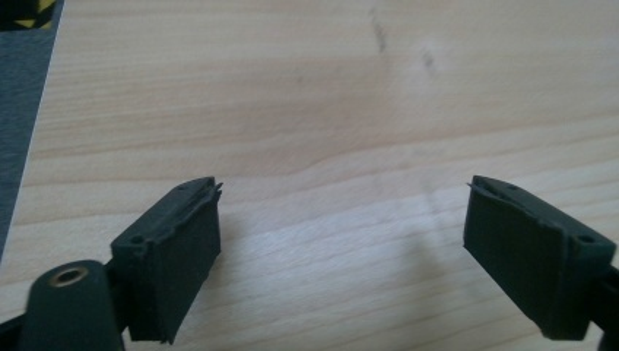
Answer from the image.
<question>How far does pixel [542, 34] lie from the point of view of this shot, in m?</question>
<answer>0.172</answer>
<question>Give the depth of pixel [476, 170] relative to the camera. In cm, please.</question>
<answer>13.3</answer>
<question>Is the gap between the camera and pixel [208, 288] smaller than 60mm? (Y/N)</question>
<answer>N</answer>
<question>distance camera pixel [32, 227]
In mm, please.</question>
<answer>108</answer>
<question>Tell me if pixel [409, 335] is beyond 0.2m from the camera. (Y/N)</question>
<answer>N</answer>
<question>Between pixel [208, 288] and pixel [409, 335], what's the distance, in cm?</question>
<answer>6.8</answer>
